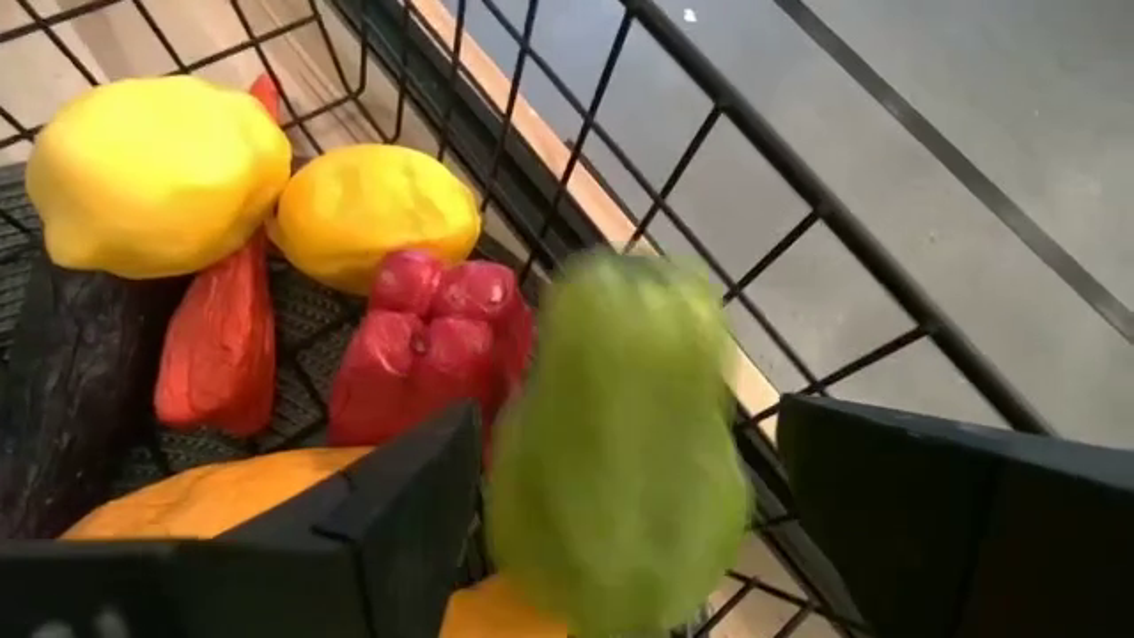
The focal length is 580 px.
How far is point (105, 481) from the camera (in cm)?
17.6
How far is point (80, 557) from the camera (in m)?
0.03
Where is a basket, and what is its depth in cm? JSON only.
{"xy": [408, 85], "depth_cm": 24.5}
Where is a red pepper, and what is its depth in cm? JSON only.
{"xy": [215, 390], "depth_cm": 17.1}
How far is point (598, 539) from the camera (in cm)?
10.0
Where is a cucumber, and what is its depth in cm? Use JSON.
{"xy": [77, 408], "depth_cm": 16.7}
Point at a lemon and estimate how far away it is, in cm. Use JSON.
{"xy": [376, 201], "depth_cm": 18.1}
